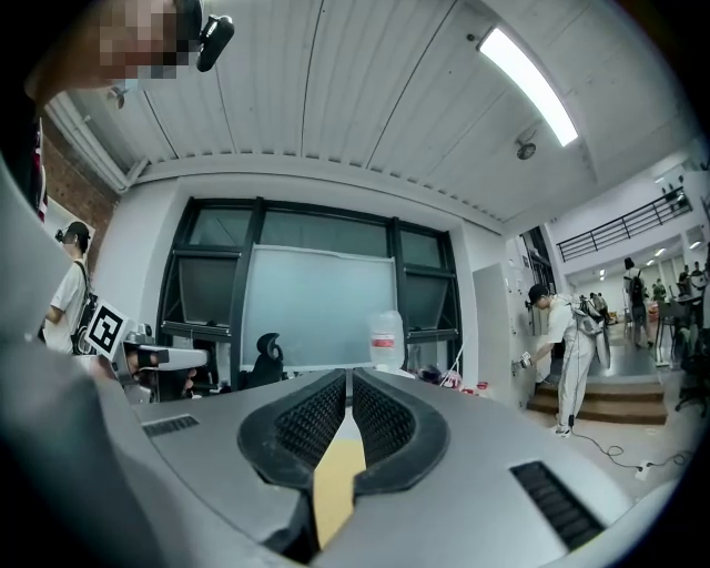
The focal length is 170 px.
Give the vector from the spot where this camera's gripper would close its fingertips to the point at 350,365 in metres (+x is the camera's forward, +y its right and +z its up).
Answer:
(1.525, -0.018, -0.764)

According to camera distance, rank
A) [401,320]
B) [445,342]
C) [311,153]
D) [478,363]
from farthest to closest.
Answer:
[445,342] > [478,363] > [311,153] > [401,320]

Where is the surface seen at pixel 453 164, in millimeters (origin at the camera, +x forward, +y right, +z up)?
(1457, 1110, 1338)

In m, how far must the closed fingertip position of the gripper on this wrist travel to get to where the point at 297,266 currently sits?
1.719

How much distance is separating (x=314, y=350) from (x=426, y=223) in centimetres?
215.1

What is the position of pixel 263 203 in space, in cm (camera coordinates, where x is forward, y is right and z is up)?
(170.7, -103.1, 95.5)

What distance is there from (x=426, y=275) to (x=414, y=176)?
1.223m

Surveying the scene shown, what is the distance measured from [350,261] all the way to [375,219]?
69.8 centimetres

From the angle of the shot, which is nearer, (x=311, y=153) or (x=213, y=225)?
(x=311, y=153)

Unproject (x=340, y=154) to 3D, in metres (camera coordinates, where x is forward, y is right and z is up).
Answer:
(1.479, -0.128, 1.355)

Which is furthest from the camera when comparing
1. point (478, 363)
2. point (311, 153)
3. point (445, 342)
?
point (445, 342)

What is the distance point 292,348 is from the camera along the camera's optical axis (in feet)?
5.002

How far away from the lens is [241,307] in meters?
1.395

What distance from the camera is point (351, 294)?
1800 mm

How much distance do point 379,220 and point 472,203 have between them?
1.427 m

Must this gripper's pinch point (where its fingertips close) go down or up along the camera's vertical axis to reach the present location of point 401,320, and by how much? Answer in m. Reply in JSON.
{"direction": "down", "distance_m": 0.209}

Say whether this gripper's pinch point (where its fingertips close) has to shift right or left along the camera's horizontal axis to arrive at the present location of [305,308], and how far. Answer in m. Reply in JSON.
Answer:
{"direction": "left", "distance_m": 0.461}

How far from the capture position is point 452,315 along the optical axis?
6.769 feet

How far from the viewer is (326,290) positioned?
174.0 centimetres

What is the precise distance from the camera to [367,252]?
205.8cm

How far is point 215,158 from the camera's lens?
48.87 inches

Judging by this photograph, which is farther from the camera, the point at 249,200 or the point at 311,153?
the point at 249,200

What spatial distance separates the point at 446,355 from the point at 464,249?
1489 mm

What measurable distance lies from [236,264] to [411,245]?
7.114ft

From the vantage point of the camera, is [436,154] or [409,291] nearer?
[436,154]

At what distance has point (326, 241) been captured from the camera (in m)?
1.946

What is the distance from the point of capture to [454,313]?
2.042 meters
